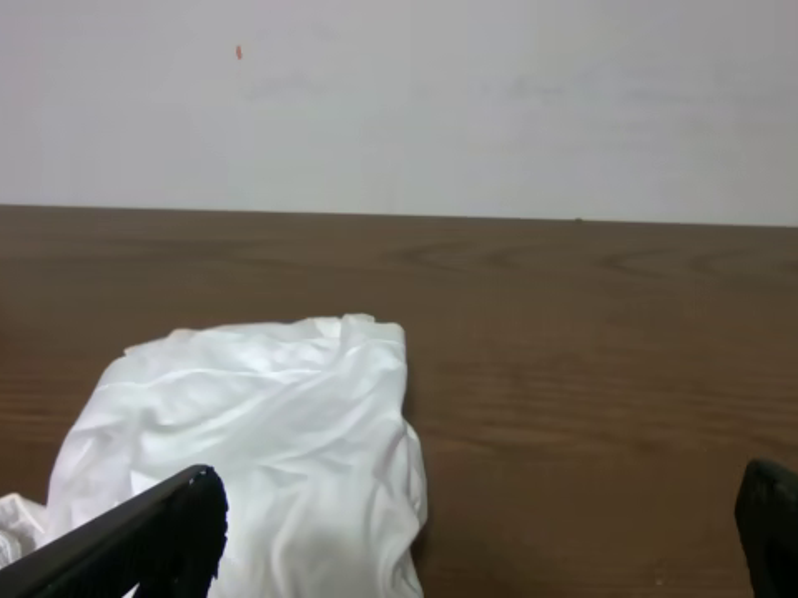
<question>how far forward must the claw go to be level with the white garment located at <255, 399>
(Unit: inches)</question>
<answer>Approx. 6.2 in.</answer>
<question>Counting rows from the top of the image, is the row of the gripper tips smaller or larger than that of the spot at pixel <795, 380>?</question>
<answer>Larger.</answer>
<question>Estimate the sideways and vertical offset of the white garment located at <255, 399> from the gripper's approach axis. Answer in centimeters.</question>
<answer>Left: 11.2 cm, down: 9.8 cm.</answer>
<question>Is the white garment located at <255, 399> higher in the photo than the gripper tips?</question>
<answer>Yes.</answer>
